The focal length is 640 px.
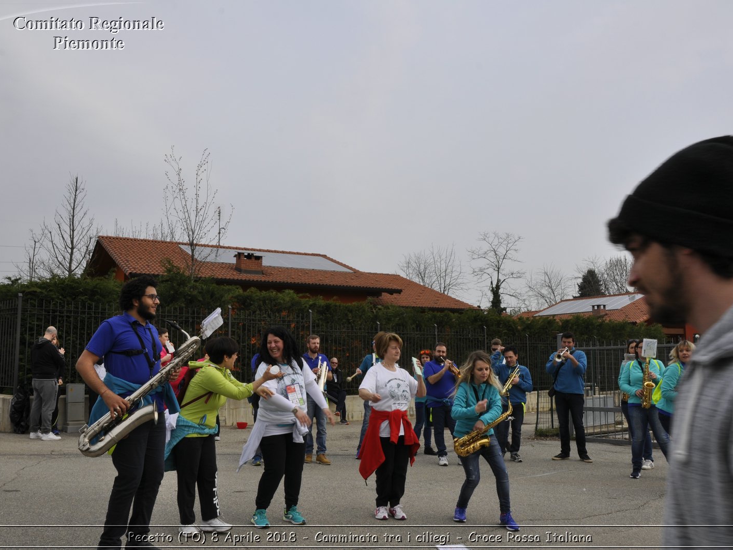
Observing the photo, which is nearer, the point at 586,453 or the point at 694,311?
the point at 694,311

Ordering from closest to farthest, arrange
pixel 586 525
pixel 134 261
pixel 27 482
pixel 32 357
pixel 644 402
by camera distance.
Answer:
1. pixel 586 525
2. pixel 27 482
3. pixel 644 402
4. pixel 32 357
5. pixel 134 261

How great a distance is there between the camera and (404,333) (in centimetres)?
1915

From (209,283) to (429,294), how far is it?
71.8ft

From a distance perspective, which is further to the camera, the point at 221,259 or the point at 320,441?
the point at 221,259

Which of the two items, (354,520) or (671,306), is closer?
(671,306)

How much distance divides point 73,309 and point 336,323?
23.1ft

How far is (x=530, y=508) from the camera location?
24.7 ft

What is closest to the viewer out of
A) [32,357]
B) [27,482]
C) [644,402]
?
[27,482]

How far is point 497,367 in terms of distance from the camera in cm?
1222

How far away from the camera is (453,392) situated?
37.4 feet

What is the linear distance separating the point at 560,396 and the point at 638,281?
1059 cm

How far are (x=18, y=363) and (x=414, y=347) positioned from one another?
10.4 metres

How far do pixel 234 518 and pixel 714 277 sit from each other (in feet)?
20.8

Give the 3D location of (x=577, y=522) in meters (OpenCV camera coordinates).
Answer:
(2.24, 2.64, 6.87)

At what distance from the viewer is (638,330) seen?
26.1 metres

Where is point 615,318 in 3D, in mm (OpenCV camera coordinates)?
(14912, 2641, 38722)

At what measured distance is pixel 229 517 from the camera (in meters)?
6.79

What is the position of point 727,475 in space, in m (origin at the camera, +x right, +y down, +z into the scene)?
(0.69, 0.38, 1.23)

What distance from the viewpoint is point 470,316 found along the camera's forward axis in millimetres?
21311

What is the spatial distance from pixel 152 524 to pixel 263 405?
5.21 ft

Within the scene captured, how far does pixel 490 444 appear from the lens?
22.0 feet

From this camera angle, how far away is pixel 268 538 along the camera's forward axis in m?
5.99
